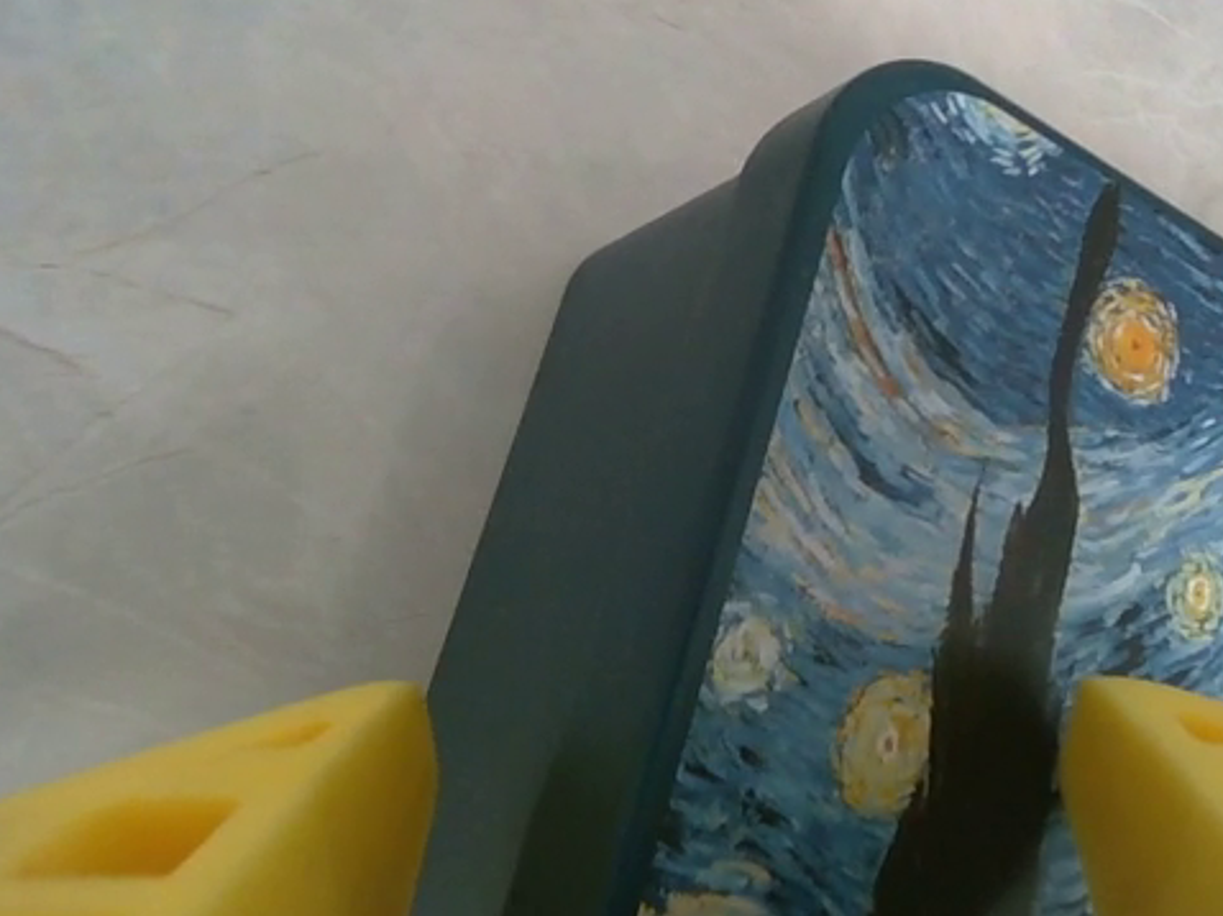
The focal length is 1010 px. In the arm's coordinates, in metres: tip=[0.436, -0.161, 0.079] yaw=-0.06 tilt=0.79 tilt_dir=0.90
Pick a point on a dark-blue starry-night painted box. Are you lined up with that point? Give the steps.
Dark-blue starry-night painted box: at (1165, 510)
Where the gripper would land if it went straight down: (748, 736)
Gap right in the image ≈ 0.040 m
Gap up in the image ≈ 0.020 m
Image right, in the arm's axes = (cos(yaw), sin(yaw)) = (cos(-0.06), sin(-0.06)) = (0.998, -0.060)
Image up, in the arm's axes = (-sin(yaw), cos(yaw)) = (0.060, 0.998)
Move = gap right × image right + gap up × image up = 0.040 × (0.998, -0.060) + 0.020 × (0.060, 0.998) = (0.041, 0.018) m
Goal = tip + move = (0.436, -0.161) + (0.041, 0.018) = (0.477, -0.143) m
Length of the move = √(0.041² + 0.018²) = 0.045 m
Lined up (within 0.02 m)? 0.045 ≥ 0.02, so no
